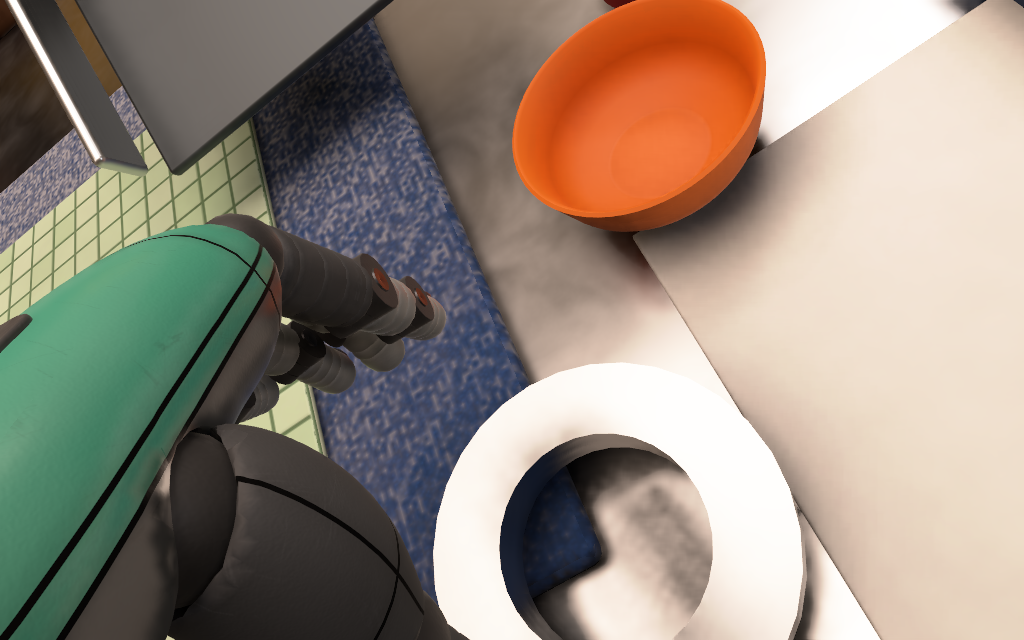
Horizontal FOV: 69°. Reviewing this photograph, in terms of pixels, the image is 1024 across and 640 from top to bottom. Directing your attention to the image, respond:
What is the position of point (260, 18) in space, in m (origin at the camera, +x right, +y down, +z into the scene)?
(-0.138, -0.165, 0.406)

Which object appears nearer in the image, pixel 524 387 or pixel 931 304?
pixel 931 304

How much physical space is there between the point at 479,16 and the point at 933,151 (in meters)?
0.28

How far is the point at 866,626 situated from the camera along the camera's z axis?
23.4cm

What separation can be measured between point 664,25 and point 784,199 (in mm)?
97

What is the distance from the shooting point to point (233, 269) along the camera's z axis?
0.12m

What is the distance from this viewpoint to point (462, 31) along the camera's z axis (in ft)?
1.49

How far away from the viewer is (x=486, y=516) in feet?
0.90

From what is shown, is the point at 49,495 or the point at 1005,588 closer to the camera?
the point at 49,495

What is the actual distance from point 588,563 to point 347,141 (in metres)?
0.29

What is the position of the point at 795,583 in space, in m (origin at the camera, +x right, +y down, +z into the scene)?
(0.087, 0.081, 0.226)

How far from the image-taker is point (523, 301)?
35.0 centimetres

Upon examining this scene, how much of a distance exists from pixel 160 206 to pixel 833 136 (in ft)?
1.41

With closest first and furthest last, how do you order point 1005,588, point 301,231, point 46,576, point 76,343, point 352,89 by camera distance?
point 46,576 → point 76,343 → point 1005,588 → point 301,231 → point 352,89

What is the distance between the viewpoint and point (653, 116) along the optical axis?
34.6cm

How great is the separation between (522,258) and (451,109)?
12.2cm

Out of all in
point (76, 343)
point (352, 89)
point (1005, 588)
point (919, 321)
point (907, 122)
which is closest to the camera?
point (76, 343)

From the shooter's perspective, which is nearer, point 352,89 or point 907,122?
point 907,122

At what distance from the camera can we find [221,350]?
0.10 metres

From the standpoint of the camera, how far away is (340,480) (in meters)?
0.10

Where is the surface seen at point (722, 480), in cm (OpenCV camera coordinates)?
(7.0, 5.3, 24.6)

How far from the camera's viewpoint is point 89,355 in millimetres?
90

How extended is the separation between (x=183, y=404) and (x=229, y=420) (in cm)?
1.2
